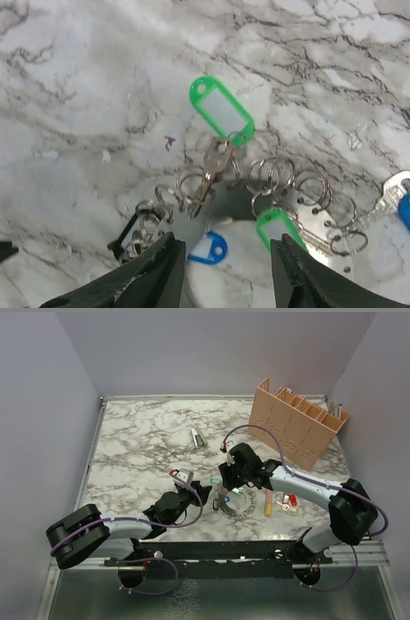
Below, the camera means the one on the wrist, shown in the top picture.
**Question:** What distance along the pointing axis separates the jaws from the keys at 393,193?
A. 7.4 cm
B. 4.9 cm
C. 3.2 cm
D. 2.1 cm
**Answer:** B

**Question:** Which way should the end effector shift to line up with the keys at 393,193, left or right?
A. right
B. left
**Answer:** A

